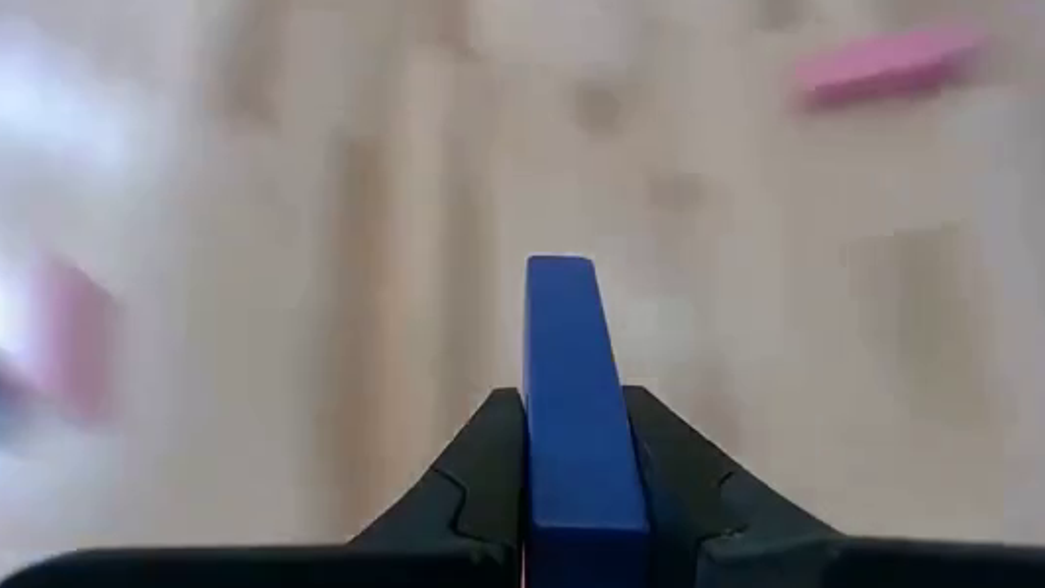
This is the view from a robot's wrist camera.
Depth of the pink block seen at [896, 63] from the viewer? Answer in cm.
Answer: Roughly 30.4cm
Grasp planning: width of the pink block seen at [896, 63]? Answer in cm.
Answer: Roughly 3.0cm
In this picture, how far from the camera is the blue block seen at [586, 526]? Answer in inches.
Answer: Roughly 2.8in
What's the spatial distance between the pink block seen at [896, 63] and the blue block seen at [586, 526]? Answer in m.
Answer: Roughly 0.327m
